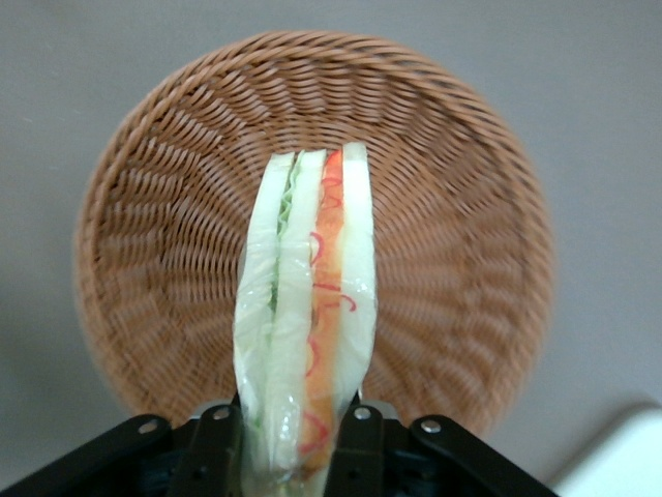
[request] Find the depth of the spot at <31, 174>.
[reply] 11.5 inches
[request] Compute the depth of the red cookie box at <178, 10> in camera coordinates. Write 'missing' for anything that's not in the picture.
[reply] missing
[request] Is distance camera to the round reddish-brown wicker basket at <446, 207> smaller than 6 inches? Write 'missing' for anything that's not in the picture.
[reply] No
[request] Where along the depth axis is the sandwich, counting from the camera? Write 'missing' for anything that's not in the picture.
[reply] 5.5 inches
